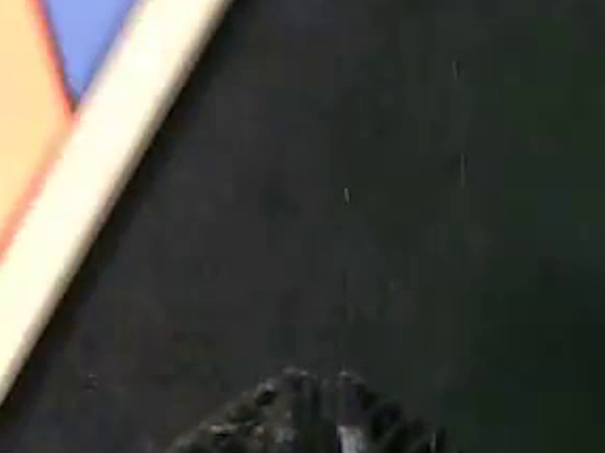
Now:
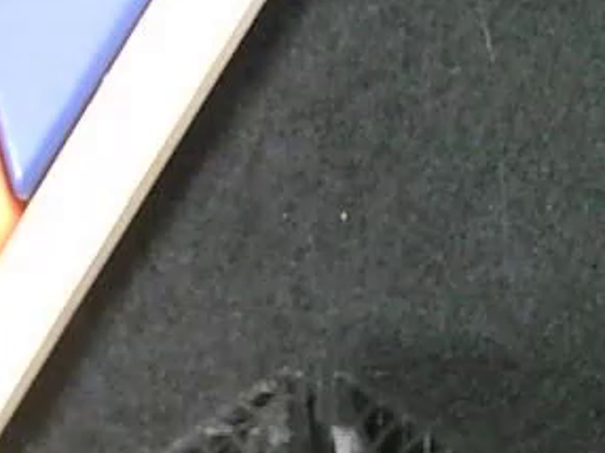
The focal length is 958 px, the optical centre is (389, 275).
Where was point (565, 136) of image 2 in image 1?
[506, 139]
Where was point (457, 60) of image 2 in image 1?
[427, 82]
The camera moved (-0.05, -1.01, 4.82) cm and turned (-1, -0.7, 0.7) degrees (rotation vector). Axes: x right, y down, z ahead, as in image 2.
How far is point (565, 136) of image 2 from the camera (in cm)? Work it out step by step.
Match in image 1: (506, 139)
Lens distortion: small
Without the rotation = (506, 139) rotated by (1, 0.7, -0.7) degrees = (516, 120)
Disparity in x = 516 - 565 = -49 px
Pixels from centre = 516 - 389 = 127 px
Depth = (focal length × move right - pixels from centre × move ahead) / disparity = (958 × (-0.05) - 127 × 4.82) / (-49) = (-47.9 - 612.14) / (-49) = -660.04 / (-49) = 13.5 cm
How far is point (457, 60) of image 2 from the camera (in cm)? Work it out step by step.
Match in image 1: (427, 82)
Lens distortion: small
Without the rotation = (427, 82) rotated by (1, 0.7, -0.7) degrees = (436, 64)
Disparity in x = 436 - 457 = -21 px
Pixels from centre = 436 - 389 = 47 px
Depth = (focal length × move right - pixels from centre × move ahead) / disparity = (958 × (-0.05) - 47 × 4.82) / (-21) = (-47.9 - 226.54) / (-21) = -274.44 / (-21) = 13.1 cm
